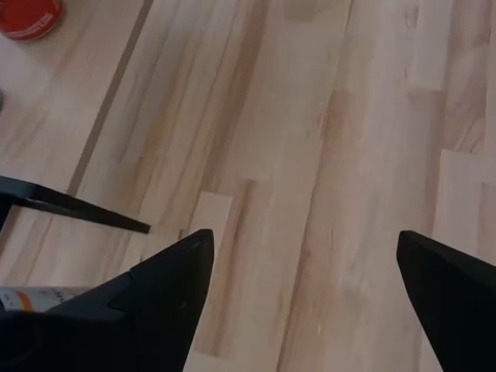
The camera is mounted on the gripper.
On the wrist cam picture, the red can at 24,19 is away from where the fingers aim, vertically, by 4 inches up.
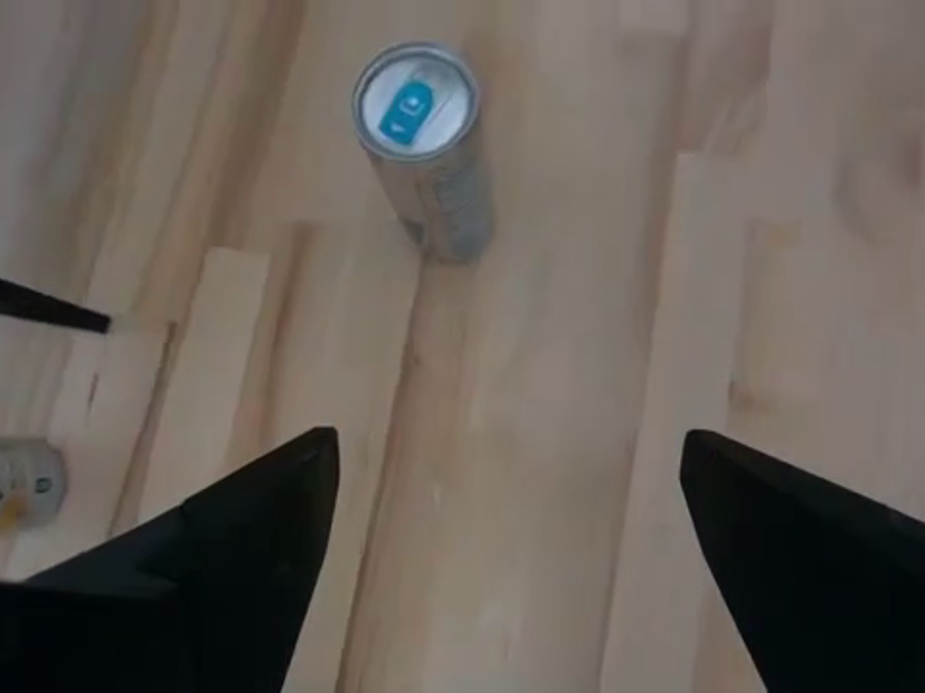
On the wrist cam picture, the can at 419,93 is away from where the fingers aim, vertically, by 3 inches up.
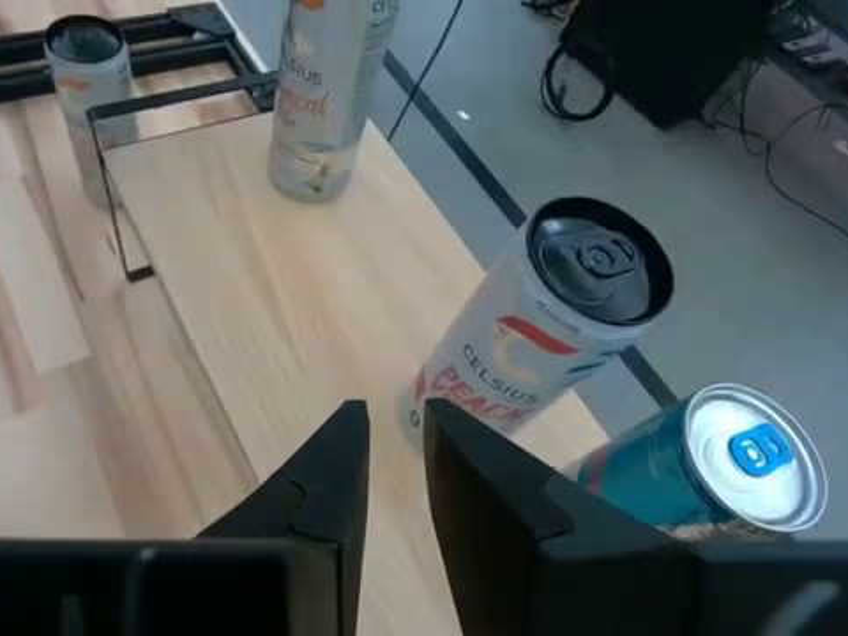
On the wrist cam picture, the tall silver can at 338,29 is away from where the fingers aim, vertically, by 4 inches up.
